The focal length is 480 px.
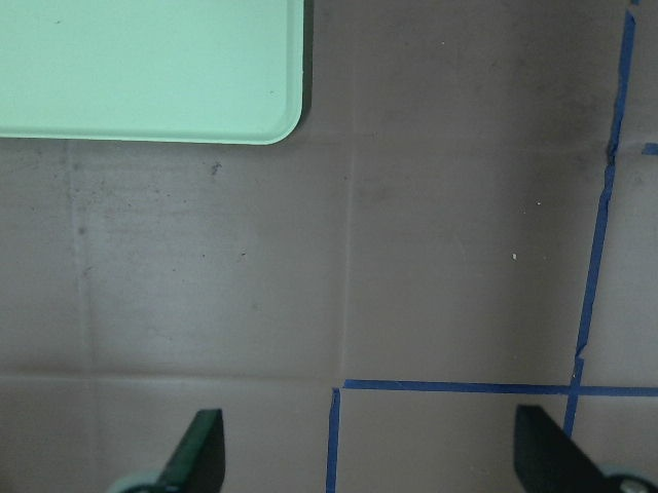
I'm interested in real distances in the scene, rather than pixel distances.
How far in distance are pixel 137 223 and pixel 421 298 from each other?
0.27m

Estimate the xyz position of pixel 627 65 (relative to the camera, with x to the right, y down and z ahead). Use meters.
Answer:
(0.254, -0.155, 0.407)

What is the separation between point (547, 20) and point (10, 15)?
451mm

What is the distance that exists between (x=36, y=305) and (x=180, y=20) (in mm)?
298

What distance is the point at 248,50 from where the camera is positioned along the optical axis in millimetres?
405

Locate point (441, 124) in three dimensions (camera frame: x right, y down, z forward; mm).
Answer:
(97, -107, 418)

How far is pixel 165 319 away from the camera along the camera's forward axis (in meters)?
0.46

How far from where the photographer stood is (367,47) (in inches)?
15.96

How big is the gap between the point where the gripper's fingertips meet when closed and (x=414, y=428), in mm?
352

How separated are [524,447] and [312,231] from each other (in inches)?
12.55

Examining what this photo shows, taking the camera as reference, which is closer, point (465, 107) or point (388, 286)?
point (465, 107)

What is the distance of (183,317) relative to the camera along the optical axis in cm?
45.8

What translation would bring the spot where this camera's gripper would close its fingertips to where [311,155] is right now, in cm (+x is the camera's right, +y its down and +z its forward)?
(-3.0, -13.9, 26.5)

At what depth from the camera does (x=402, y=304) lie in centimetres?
45.4

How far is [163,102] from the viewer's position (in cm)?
41.4

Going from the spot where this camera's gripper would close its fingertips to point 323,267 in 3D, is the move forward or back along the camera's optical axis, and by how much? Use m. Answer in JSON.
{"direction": "forward", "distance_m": 0.286}

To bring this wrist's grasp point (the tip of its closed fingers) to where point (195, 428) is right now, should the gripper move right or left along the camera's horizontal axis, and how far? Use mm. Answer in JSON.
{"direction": "left", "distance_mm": 49}

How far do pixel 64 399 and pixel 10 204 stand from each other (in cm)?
19.8

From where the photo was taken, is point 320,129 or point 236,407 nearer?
point 320,129

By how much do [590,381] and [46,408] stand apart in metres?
0.54

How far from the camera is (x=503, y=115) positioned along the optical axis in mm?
416

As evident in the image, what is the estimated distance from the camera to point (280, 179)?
16.90 inches

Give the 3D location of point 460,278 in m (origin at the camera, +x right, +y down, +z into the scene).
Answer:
(0.121, 0.030, 0.448)

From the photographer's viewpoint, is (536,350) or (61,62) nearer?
(61,62)

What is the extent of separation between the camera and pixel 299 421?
1.576 ft
